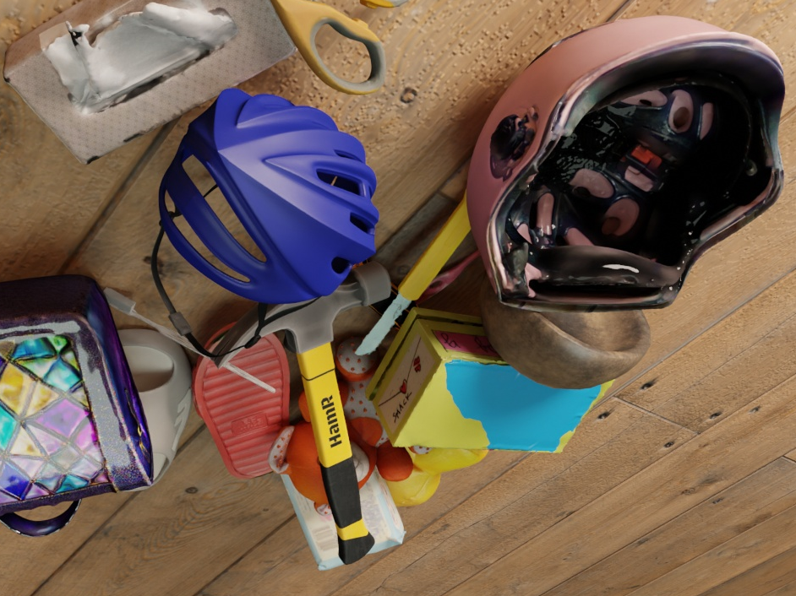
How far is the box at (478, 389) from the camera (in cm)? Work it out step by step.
Edges: (370, 383), (610, 383)
Real size parallel to the image plane ≈ 24.5 cm
Apparent size = 610 - 370 = 240 px
Focal length ≈ 780 px
Distance from the camera = focal length · real size / apparent size = 780 · 24.5 / 240 = 79.6 cm
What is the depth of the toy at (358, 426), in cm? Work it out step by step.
Edges: (342, 341), (426, 499)
Real size parallel to the image plane ≈ 19.4 cm
Apparent size = √((426 - 342)² + (499 - 341)²) = 179 px
Distance from the camera = focal length · real size / apparent size = 780 · 19.4 / 179 = 84.5 cm
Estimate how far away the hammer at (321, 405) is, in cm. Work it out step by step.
Edges: (354, 267), (354, 562)
Real size parallel to the image plane ≈ 28.1 cm
Apparent size = 562 - 267 = 295 px
Distance from the camera = focal length · real size / apparent size = 780 · 28.1 / 295 = 74.3 cm
